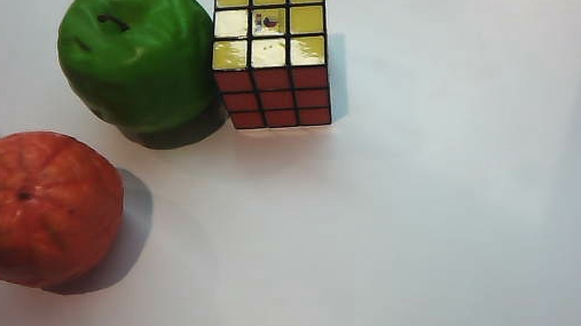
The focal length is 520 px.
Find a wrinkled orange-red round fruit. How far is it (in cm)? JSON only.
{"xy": [37, 198], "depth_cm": 22.2}
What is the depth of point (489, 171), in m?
0.282
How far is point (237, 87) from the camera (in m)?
0.264
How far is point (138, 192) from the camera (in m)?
0.292
